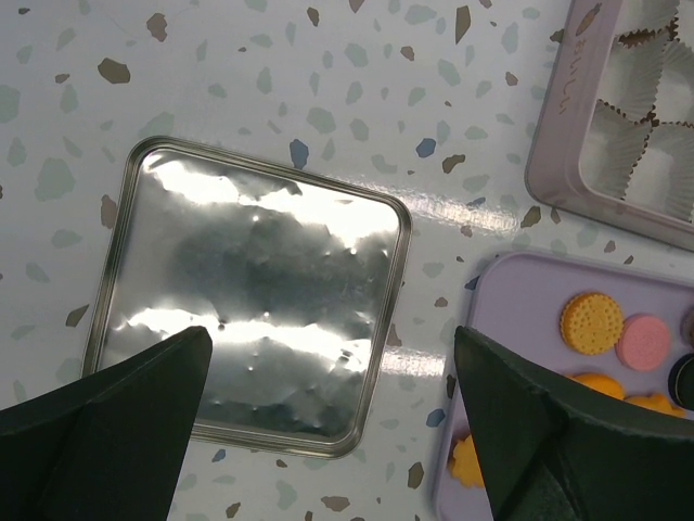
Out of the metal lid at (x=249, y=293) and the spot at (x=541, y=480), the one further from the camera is the metal lid at (x=249, y=293).
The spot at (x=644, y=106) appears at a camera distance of 0.289 m.
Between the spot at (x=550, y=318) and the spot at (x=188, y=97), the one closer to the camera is the spot at (x=188, y=97).
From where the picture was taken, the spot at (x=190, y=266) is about 0.274 m away.
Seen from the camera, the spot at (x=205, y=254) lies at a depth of 0.275 m.
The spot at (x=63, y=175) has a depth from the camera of 0.258 m.
